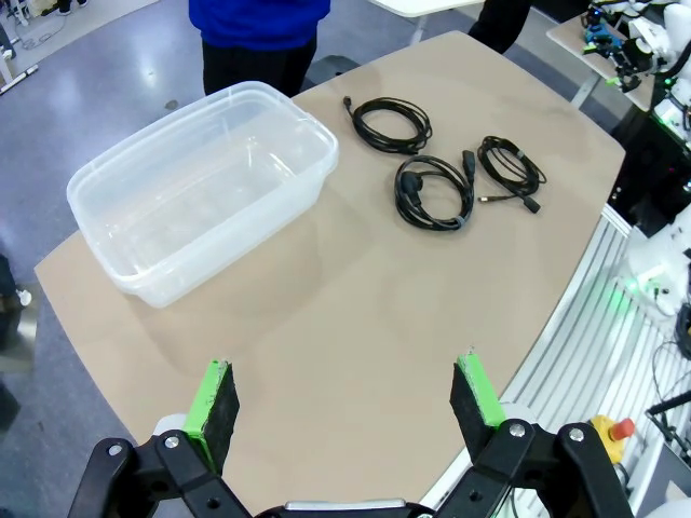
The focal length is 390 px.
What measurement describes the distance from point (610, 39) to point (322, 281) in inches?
33.80

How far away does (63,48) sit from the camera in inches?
84.11

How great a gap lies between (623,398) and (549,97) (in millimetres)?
766

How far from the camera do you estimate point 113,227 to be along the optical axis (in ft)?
1.631

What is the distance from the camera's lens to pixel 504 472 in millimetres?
82

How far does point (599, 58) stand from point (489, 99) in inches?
51.24

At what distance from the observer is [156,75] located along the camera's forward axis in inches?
80.59

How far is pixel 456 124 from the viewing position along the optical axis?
0.731m

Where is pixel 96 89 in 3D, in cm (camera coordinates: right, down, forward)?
(-155.7, -111.5, 193.6)

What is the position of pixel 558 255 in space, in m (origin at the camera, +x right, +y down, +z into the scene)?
(0.375, -0.019, 0.611)

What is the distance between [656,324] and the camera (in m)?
0.751

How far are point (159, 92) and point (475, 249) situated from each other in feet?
7.006

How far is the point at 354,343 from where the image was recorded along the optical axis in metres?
0.485

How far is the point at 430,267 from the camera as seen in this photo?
0.558 meters

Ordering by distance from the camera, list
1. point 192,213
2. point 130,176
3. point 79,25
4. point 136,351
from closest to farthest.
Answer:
point 136,351 → point 130,176 → point 192,213 → point 79,25

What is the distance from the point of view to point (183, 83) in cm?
202.1

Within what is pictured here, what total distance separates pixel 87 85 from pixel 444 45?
2256 millimetres

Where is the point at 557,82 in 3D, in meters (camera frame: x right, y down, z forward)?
(1.861, -1.595, 2.781)

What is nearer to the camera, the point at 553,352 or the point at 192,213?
the point at 192,213

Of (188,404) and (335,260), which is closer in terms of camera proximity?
(188,404)

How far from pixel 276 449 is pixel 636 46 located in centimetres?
100.2

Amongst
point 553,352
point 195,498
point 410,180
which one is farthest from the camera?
point 553,352
